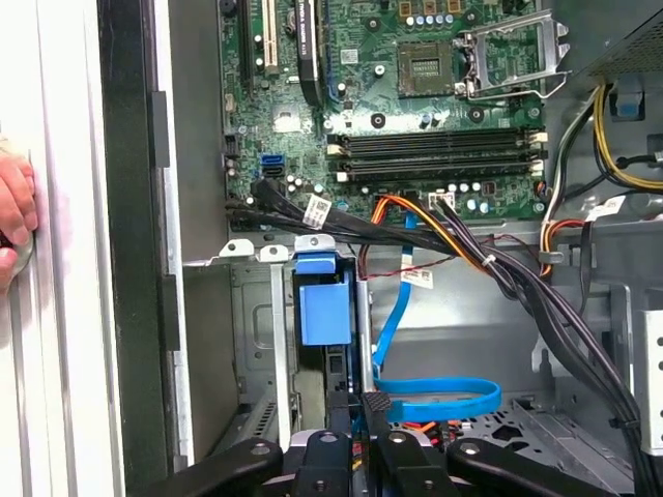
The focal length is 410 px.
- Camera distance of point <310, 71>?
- About 25.1 centimeters.
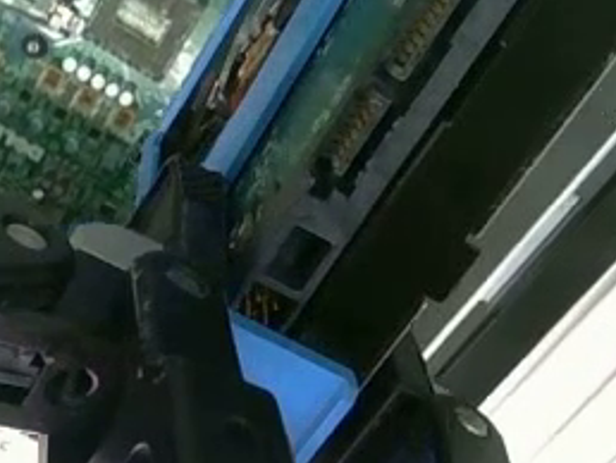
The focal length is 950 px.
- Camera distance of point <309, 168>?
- About 12.4 centimeters.
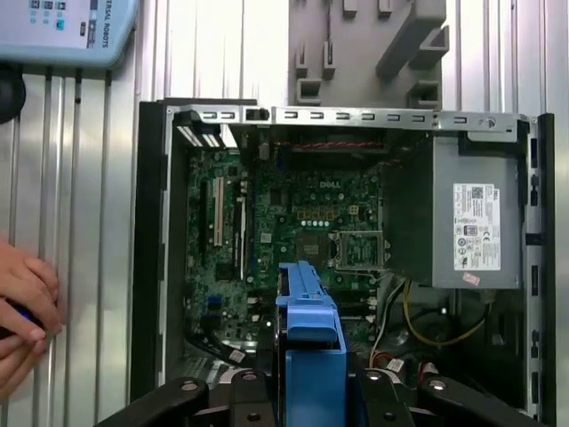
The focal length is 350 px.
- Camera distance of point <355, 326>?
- About 44.9 centimeters.
